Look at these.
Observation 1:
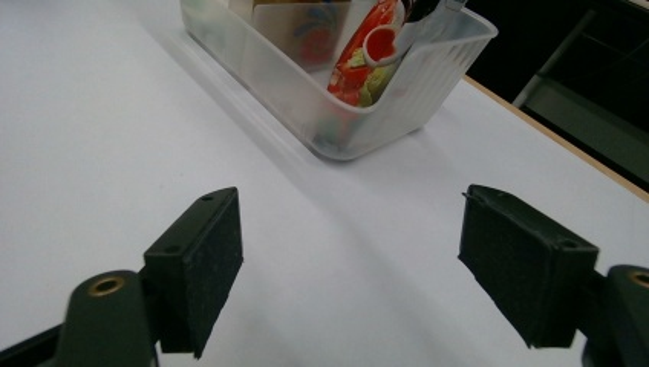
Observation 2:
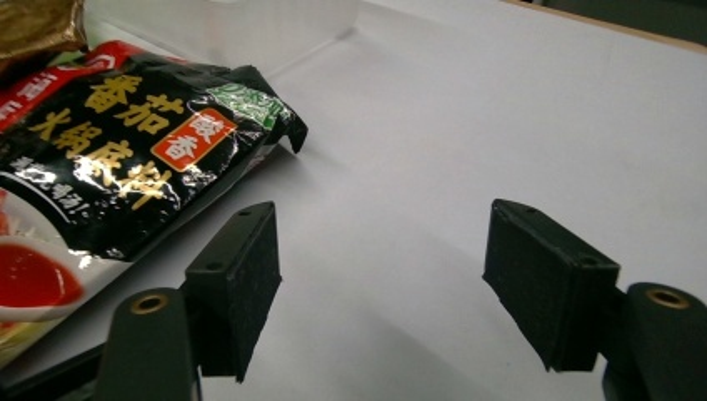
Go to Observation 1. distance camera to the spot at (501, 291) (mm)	83
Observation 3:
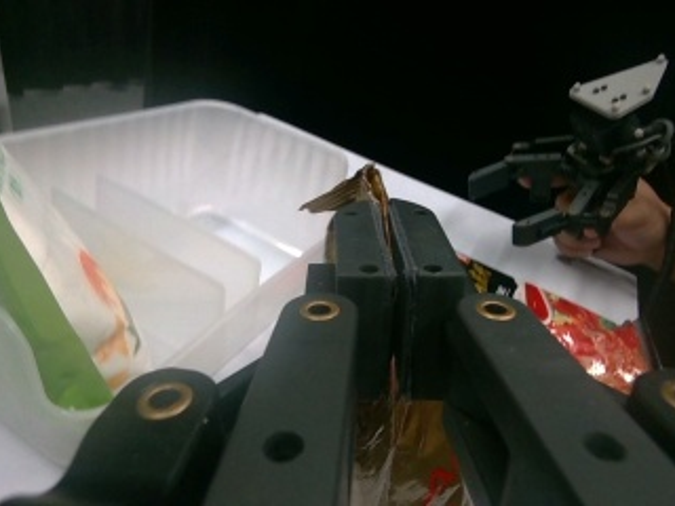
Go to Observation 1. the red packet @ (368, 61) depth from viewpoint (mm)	197
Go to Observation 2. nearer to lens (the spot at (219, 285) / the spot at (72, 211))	spot at (219, 285)
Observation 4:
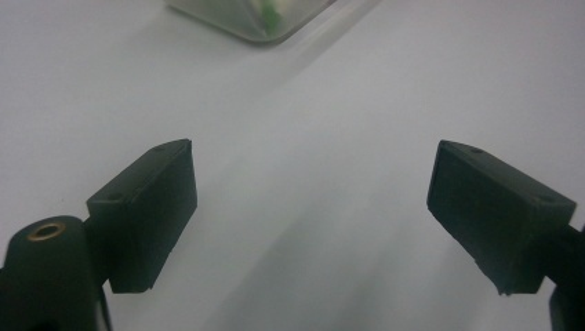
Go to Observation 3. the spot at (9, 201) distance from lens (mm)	174
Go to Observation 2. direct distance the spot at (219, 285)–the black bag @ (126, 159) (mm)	101
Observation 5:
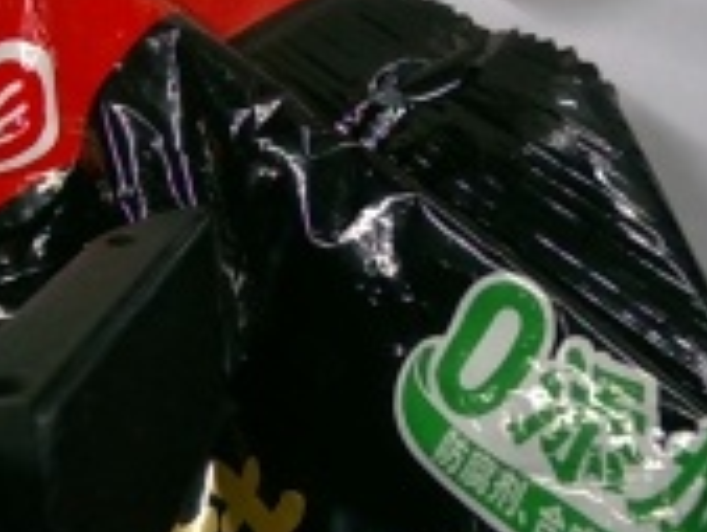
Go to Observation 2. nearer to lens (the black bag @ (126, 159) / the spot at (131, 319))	spot at (131, 319)
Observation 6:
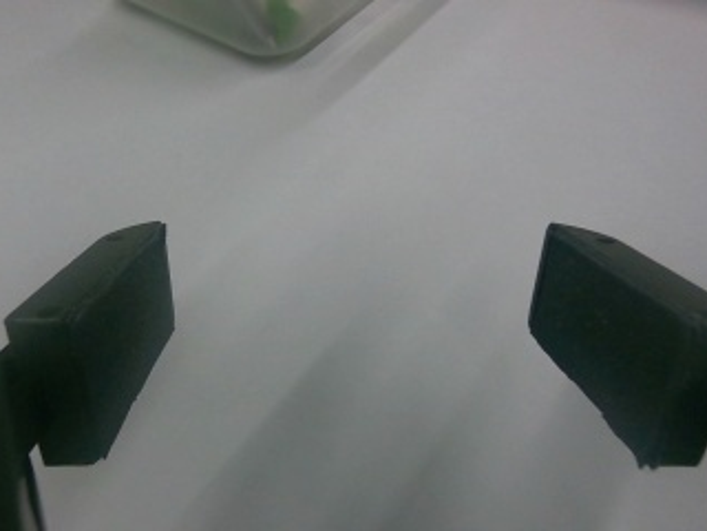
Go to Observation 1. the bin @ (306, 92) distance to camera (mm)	206
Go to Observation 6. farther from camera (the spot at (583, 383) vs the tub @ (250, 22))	tub @ (250, 22)
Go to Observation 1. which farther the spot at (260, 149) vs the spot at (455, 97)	spot at (455, 97)
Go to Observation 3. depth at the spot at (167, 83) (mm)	1405
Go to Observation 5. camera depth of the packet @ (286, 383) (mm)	85
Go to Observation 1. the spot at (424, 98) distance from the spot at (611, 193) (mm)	228
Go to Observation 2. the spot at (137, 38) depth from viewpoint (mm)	277
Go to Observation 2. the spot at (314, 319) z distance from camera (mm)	132
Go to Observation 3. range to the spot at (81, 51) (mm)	2152
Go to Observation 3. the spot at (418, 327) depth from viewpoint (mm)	84
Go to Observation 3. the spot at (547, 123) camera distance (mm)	1019
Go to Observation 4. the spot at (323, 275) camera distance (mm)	122
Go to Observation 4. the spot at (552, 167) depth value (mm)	145
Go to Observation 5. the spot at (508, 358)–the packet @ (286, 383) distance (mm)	20
